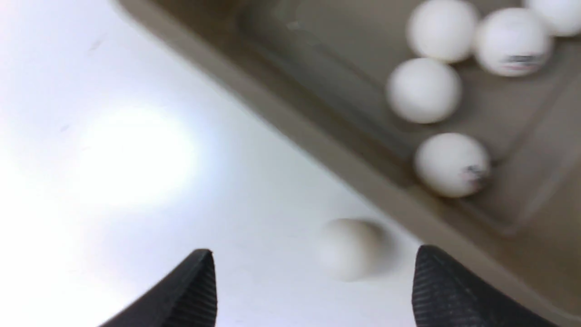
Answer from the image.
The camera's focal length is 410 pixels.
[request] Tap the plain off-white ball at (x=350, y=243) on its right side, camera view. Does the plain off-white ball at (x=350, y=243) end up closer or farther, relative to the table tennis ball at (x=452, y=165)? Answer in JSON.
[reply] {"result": "farther"}
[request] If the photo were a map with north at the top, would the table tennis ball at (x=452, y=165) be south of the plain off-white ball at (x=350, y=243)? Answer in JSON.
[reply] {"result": "no"}
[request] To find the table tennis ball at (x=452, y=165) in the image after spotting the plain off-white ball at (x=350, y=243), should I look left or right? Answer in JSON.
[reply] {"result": "right"}
